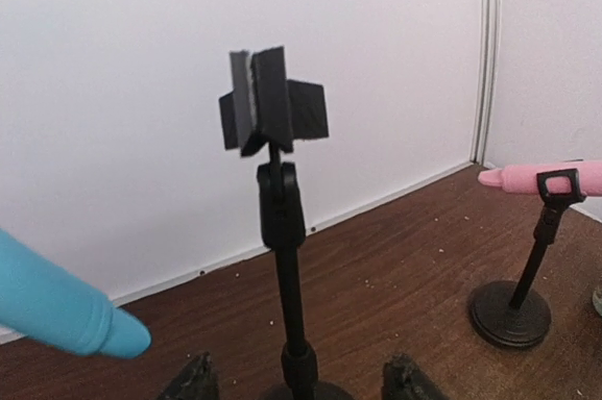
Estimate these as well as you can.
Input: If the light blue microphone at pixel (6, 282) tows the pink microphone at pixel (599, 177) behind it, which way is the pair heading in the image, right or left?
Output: Left
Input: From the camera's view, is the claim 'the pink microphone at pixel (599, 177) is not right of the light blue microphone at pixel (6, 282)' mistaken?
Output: Yes
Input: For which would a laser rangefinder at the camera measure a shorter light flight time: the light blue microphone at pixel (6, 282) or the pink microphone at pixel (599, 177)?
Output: The light blue microphone
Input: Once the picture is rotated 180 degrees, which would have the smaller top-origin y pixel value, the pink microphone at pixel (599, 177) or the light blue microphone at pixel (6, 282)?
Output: The light blue microphone
